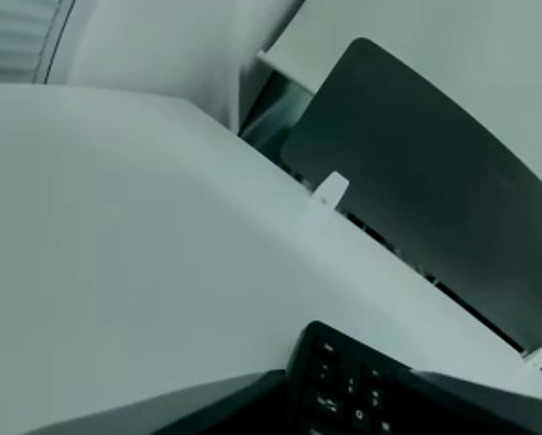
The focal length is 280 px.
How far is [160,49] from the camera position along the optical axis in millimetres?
443

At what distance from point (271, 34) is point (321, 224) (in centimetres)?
54.7

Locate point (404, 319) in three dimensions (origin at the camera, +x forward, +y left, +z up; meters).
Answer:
(0.292, -0.152, -0.121)

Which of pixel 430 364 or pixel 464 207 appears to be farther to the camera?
pixel 464 207

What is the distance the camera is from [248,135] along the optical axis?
92.8cm

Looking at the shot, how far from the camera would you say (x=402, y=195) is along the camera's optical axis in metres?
0.410

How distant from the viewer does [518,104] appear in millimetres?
428

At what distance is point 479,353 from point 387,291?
182mm

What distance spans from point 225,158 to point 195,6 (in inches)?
11.09

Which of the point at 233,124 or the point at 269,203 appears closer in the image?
the point at 269,203

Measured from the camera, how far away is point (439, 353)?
265mm

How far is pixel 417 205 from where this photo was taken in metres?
0.402

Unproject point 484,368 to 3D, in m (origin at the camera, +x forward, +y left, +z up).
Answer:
(0.280, -0.280, -0.207)

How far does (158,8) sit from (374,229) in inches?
19.21

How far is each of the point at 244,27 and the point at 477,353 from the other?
753mm

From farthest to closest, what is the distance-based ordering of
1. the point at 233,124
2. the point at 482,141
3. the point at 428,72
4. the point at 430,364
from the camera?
1. the point at 233,124
2. the point at 428,72
3. the point at 482,141
4. the point at 430,364

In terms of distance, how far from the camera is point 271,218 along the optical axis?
335 millimetres

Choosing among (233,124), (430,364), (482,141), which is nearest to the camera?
(430,364)

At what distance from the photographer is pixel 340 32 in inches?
21.43

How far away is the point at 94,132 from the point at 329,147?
31.9 cm

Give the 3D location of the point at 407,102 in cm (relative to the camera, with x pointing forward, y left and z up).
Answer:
(37.0, -19.5, 17.5)

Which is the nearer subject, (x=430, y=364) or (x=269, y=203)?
(x=430, y=364)

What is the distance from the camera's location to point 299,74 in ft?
1.961
